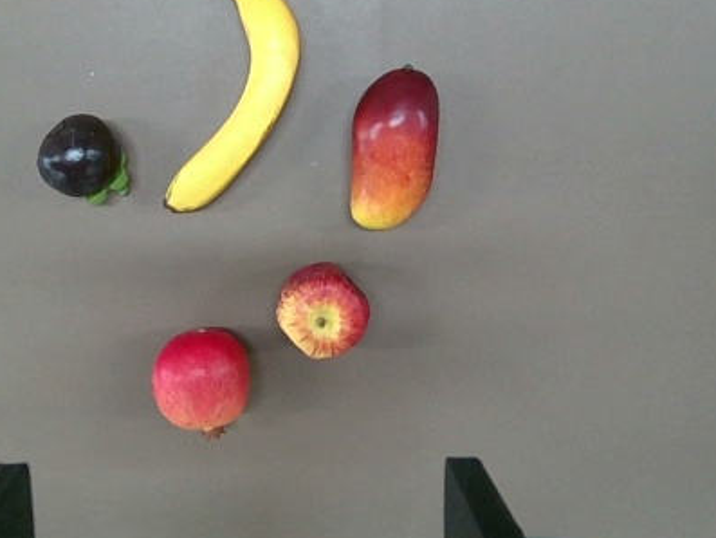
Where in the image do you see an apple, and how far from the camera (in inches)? x=325, y=307, 20.4 in
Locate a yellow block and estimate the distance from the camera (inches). I can't tell, because I don't see any yellow block.
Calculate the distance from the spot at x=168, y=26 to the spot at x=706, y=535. 24.6 in
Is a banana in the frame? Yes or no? yes
